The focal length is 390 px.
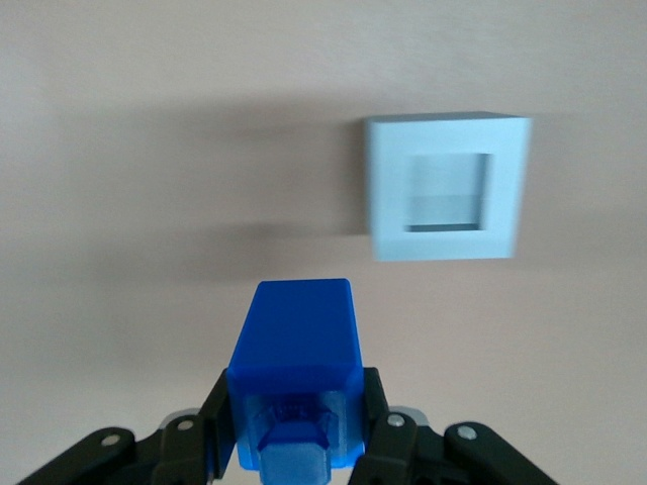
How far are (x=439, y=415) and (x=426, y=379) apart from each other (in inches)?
2.02

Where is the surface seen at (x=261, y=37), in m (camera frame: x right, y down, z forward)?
(-0.050, -0.153, 0.287)

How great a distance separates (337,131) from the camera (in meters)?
0.310

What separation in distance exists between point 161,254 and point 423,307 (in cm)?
24.5

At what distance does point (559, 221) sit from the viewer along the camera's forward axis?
33.3 cm

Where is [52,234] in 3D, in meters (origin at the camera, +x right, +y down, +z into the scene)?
(-0.247, -0.007, 0.345)

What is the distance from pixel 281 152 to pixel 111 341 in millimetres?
255

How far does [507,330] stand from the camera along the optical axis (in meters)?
0.372

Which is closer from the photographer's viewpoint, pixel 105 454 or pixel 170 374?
pixel 105 454

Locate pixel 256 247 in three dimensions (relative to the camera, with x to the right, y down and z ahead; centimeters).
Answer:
(-6.4, 0.3, 34.6)

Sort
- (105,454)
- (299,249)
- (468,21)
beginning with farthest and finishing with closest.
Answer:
1. (299,249)
2. (468,21)
3. (105,454)

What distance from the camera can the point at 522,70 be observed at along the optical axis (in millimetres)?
292

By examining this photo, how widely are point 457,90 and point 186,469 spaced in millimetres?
300

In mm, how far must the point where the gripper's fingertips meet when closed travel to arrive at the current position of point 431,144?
156

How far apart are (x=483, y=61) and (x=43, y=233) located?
15.62 inches

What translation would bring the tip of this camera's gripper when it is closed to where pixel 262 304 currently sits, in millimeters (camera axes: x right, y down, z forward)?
(-19, -26, 16)

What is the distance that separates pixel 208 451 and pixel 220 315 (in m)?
0.272

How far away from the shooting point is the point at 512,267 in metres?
0.349

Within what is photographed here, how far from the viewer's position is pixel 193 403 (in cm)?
41.0

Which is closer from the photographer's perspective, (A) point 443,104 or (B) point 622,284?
(A) point 443,104

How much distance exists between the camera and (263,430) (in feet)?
0.416

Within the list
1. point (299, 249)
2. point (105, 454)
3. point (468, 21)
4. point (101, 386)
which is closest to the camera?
point (105, 454)

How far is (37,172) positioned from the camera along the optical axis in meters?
0.326

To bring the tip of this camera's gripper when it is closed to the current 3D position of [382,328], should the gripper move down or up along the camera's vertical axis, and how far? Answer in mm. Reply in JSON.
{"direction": "down", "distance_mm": 29}

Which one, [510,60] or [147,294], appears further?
[147,294]

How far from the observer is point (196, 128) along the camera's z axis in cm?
31.1

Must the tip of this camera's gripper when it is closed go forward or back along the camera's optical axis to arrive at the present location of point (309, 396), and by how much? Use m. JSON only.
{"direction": "back", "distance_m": 0.028}
